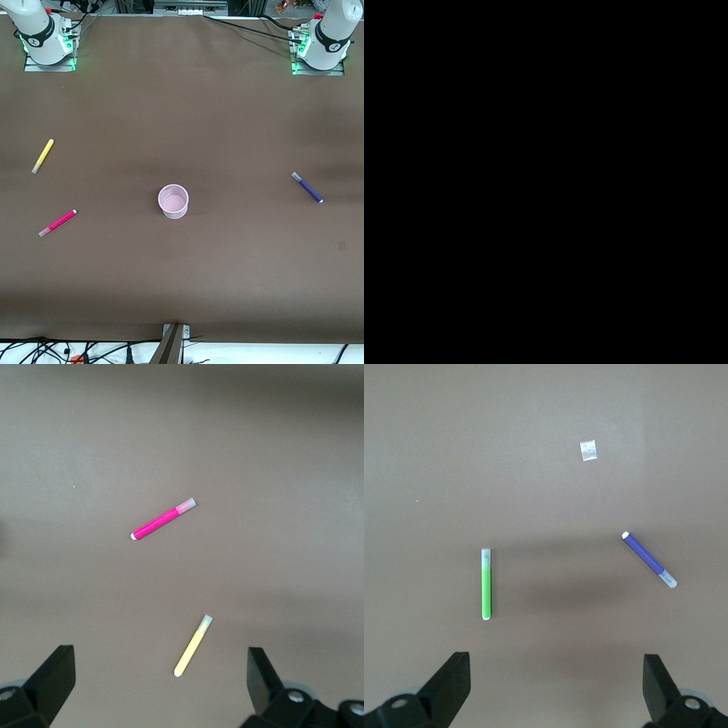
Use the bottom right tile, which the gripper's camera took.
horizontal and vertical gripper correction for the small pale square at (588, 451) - 0.030 meters right, then 0.194 meters up
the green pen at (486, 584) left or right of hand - Left
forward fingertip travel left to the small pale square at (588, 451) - 0.334 meters
